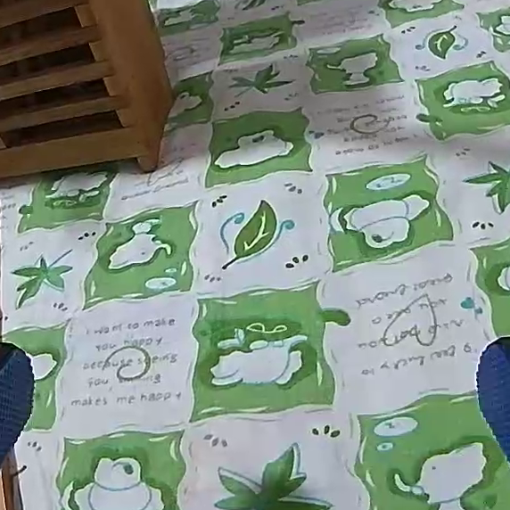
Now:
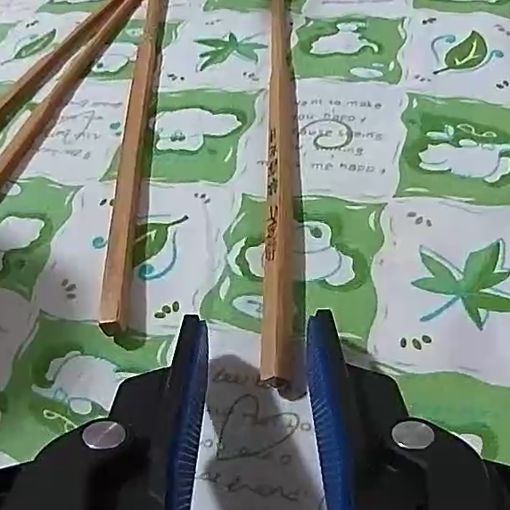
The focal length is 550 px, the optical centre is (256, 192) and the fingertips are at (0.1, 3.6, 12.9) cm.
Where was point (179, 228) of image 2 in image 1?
[21, 478]
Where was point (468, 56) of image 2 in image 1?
[257, 236]
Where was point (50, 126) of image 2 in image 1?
out of view
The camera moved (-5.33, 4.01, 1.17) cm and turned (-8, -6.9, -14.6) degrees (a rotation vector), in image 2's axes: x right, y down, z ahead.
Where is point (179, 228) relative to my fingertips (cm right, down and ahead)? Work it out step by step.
Match in image 1: (21, 478)
Lens distortion: too large to triangulate
Depth by eye ~ 15.7 cm
Right of the camera = (x - centre x) * depth / focal length = (179 - 256) * 15.7 / 550 = -2.2 cm
Down from the camera = (y - centre y) * depth / focal length = (228 - 192) * 15.7 / 550 = 1.0 cm
Offset = (right, down, depth) - fingertips = (-2.2, 1.0, 15.7) - (0.1, 3.6, 12.9) = (-2.3, -2.6, 2.8) cm
Between the fingers? no
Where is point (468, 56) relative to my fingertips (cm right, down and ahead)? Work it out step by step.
Match in image 1: (257, 236)
Lens distortion: too large to triangulate
Depth by eye ~ 18.5 cm
Right of the camera ~ 7.7 cm
Down from the camera ~ -4.9 cm
Offset = (right, down, depth) - fingertips = (7.7, -4.9, 18.5) - (0.1, 3.6, 12.9) = (7.6, -8.5, 5.6) cm
Between the fingers? no
